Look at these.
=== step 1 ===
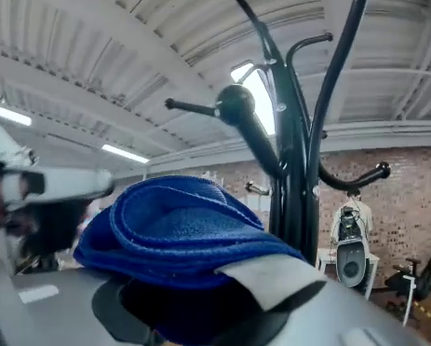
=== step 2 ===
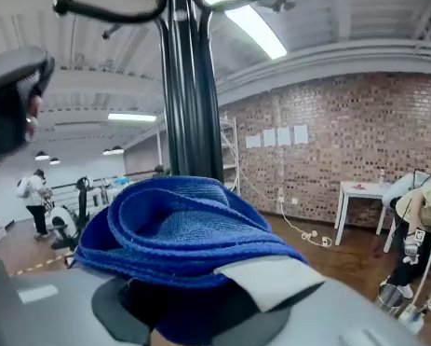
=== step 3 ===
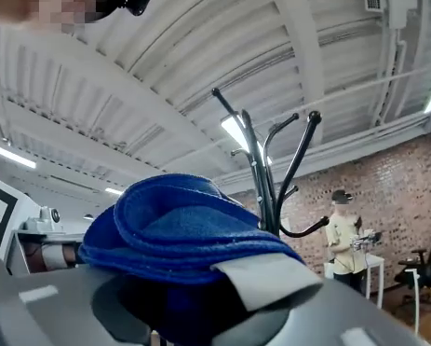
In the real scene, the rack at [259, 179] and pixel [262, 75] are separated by 1.54 meters, point to point.
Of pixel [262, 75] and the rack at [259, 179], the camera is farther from pixel [262, 75].
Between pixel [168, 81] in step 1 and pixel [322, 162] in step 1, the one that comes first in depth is pixel [168, 81] in step 1.
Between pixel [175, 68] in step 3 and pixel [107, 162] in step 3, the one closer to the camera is pixel [175, 68] in step 3.
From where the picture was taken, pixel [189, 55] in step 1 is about 1.28 meters away.
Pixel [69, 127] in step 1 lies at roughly 2.37 meters from the camera.
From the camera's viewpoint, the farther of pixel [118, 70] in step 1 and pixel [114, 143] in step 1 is pixel [114, 143] in step 1.
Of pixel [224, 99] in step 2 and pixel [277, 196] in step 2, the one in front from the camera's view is pixel [277, 196] in step 2.
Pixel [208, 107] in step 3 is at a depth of 1.71 meters.
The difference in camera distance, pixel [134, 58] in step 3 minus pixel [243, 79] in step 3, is -0.38 meters.
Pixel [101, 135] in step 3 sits 1.83 meters from the camera.
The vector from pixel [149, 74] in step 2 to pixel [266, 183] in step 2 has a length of 2.89 meters.
